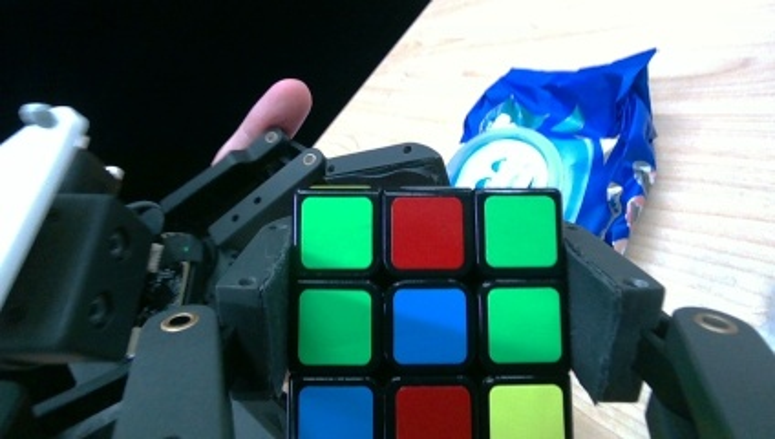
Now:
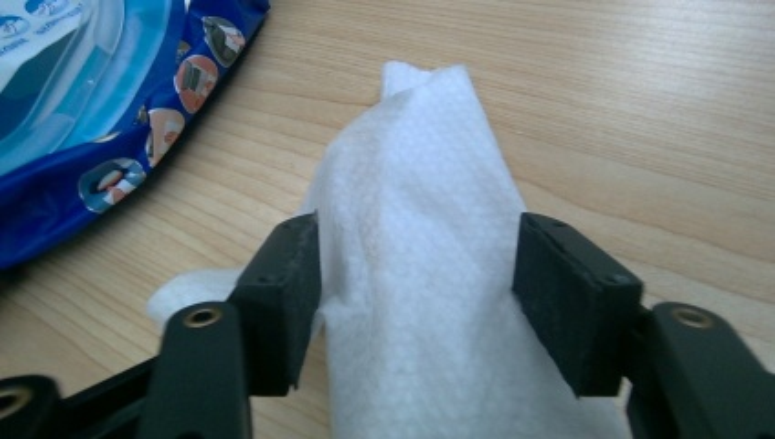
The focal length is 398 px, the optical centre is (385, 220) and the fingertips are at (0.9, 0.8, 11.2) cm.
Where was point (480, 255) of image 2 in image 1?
out of view
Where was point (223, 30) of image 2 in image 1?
[646, 170]
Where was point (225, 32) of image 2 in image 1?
[648, 172]
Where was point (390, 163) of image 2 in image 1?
out of view
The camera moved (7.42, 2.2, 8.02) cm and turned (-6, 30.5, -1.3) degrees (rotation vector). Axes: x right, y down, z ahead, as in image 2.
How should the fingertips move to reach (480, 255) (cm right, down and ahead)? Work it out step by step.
Match in image 1: out of view, so can't triangulate
Depth ≈ 9.7 cm
Right of the camera = (x - centre x) * depth / focal length = (480 - 385) * 9.7 / 398 = 2.3 cm
Down from the camera = (y - centre y) * depth / focal length = (255 - 220) * 9.7 / 398 = 0.9 cm
From the fingertips = (right, down, depth) - fingertips = (2.3, 0.9, 9.7) - (0.9, 0.8, 11.2) = (1.4, 0.1, -1.5) cm
Would closing now pinch that exact spot? yes
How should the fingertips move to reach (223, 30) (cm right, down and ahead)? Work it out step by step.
Match in image 1: (646, 170)
Lens distortion: small
With the camera's turn undone = (646, 170) rotated by (6, -30.5, 1.3) degrees = (407, 141)
Parallax in x = 407 - 223 = 184 px
Pixels from centre = 407 - 385 = 22 px
Depth = (focal length * move right - pixels from centre * move ahead) / parallax = (398 * 7.42 - 22 * 8.02) / 184 = (2953.16 - 176.44) / 184 = 2776.72 / 184 = 15.1 cm
Right of the camera = (x - centre x) * depth / focal length = (223 - 385) * 15.1 / 398 = -6.1 cm
Down from the camera = (y - centre y) * depth / focal length = (30 - 220) * 15.1 / 398 = -7.2 cm
From the fingertips = (right, down, depth) - fingertips = (-6.1, -7.2, 15.1) - (0.9, 0.8, 11.2) = (-7.0, -8.0, 3.9) cm
Would closing now pinch that exact spot? no
